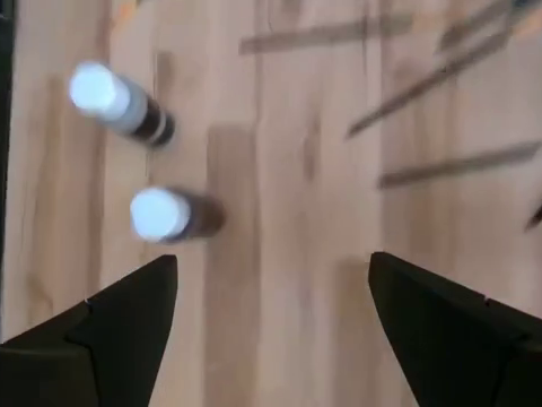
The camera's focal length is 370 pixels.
Would you say the spot at pixel 532,31 lies more than 200 millimetres from where the camera is? (yes/no)
=> Yes
Along the viewing direction, how far away is the spot at pixel 494,25? I need it in mm. Roughly is fine. Say it as you would aloud.
=> Two hundred seventy millimetres
Report the depth value at the spot at pixel 430,143. I need it in mm. Roughly is fine. Say it as you would aloud.
=> Two hundred seventy-one millimetres
Roughly how far is the spot at pixel 494,25 from the spot at pixel 532,31 in the actual scene? I need it in mm. Roughly is fine. Say it as you would aloud.
=> Twenty-five millimetres
Which object lies further away from the lens, the spot at pixel 163,386 or the spot at pixel 378,276?
=> The spot at pixel 163,386
depth of the spot at pixel 335,51
I need it in mm. Roughly is fine. Say it as you would aloud.
=> Two hundred eighty-two millimetres
Estimate the true distance between the spot at pixel 335,51 and the spot at pixel 70,137. I need it in mm. Roughly is fine. Say it as you would aloud.
=> Two hundred thirty millimetres
